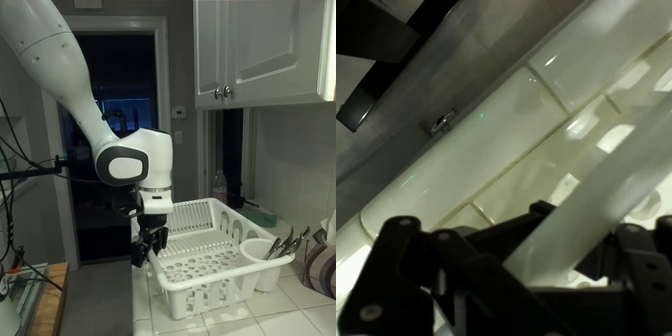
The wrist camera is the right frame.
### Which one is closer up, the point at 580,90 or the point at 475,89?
The point at 580,90

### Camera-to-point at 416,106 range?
116.8cm

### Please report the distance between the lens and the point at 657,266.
9.8cm

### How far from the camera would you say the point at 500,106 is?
22.1cm

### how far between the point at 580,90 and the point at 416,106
102.6cm

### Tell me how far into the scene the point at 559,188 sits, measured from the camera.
23.6cm

